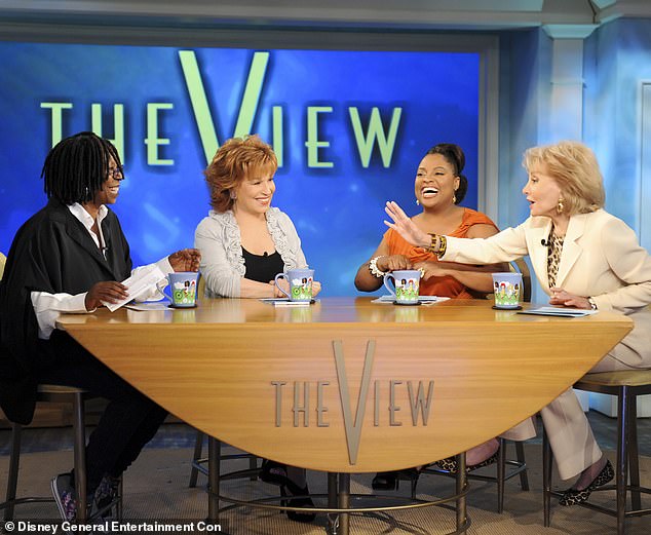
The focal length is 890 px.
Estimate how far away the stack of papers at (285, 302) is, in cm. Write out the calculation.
Opposite edges: (262, 302), (316, 302)
Actual size ≈ 18.7 cm
Size in pixels = 316 - 262 = 54 px
Distance from the camera = focal length * actual size / size in pixels = 890 * 18.7 / 54 = 308.2 cm
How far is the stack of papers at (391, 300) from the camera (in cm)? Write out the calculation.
Opposite edges: (375, 299), (448, 300)
Actual size ≈ 26.4 cm
Size in pixels = sqrt((448 - 375)^2 + (300 - 299)^2) = 73 px
Distance from the camera = focal length * actual size / size in pixels = 890 * 26.4 / 73 = 321.9 cm
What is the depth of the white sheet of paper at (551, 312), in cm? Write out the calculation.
Opposite edges: (523, 309), (593, 314)
Actual size ≈ 21.8 cm
Size in pixels = sqrt((593 - 523)^2 + (314 - 309)^2) = 70 px
Distance from the camera = focal length * actual size / size in pixels = 890 * 21.8 / 70 = 277.2 cm
